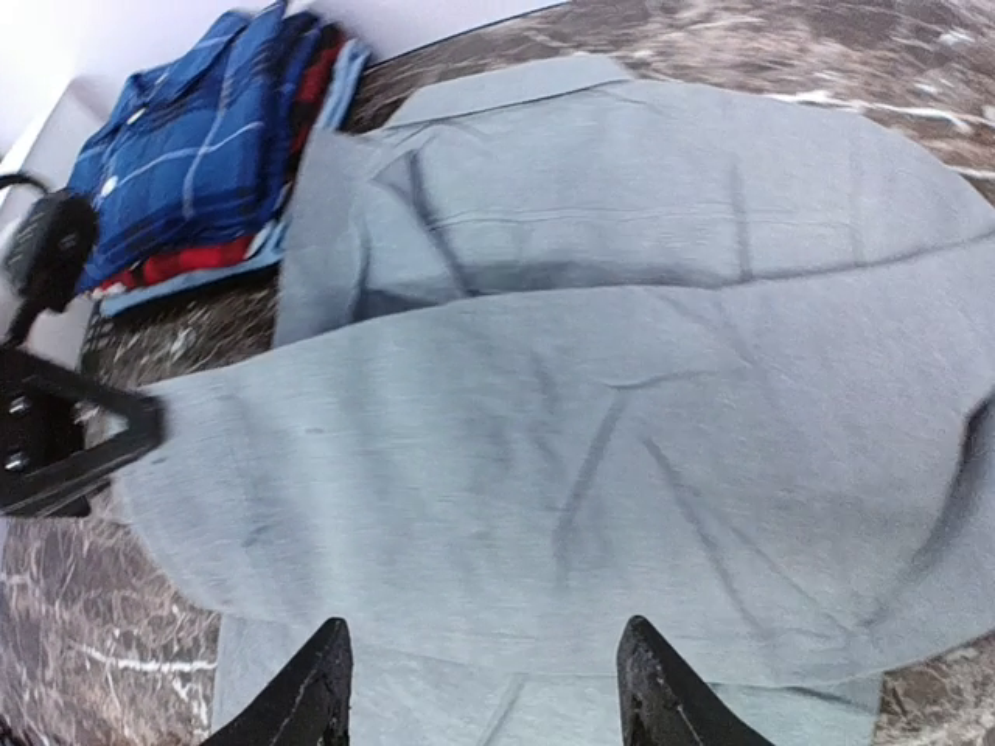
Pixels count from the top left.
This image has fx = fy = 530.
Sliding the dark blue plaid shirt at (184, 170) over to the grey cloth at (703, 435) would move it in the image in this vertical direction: down.
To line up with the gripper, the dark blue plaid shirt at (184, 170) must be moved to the right in this image.
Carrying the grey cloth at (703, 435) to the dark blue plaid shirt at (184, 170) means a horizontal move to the left in the frame.
